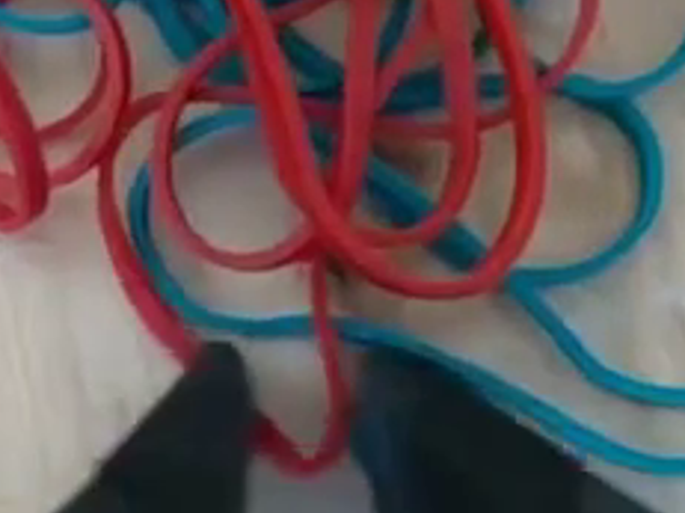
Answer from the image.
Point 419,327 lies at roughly 11.2 centimetres from the camera.
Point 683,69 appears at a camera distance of 11.9 centimetres.
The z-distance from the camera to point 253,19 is 10.4 centimetres.
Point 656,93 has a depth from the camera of 11.9 centimetres.
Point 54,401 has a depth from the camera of 10.9 centimetres.
